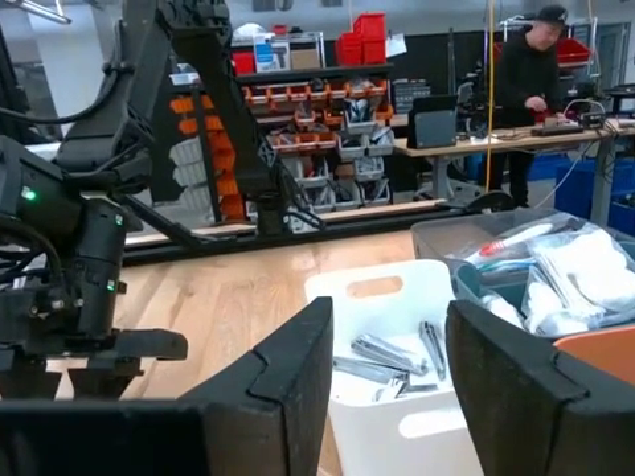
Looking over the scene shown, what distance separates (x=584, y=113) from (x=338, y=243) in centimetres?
296.1

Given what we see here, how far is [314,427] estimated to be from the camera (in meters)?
0.08

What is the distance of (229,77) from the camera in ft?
1.95

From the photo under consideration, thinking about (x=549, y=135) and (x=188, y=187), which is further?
(x=188, y=187)

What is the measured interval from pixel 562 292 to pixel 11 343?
1.445ft

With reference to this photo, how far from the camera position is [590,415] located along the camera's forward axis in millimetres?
50

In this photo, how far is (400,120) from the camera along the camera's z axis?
9.737ft

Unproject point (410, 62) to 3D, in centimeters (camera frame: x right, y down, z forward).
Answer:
(103.8, -194.0, 469.9)

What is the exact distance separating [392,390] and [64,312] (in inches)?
10.47

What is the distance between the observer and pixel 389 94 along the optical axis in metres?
2.73

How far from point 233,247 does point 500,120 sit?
2.75 metres

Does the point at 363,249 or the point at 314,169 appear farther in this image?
the point at 314,169

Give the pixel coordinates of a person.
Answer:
(532, 66)

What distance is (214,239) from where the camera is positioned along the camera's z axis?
80.6cm

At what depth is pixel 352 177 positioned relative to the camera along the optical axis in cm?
280.7

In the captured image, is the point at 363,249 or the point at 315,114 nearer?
the point at 363,249

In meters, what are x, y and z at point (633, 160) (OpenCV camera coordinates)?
(2.540, -0.623, 3.275)

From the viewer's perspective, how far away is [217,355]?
1.555 ft
